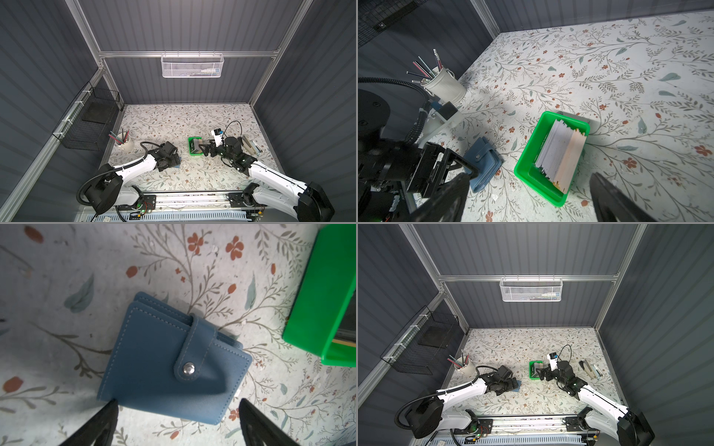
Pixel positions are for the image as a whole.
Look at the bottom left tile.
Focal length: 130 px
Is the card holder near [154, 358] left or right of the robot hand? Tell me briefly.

Left!

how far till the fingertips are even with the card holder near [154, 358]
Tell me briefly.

Around 1.0 cm forward.

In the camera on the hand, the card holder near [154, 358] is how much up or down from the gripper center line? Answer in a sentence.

Jog 3.5 cm up.

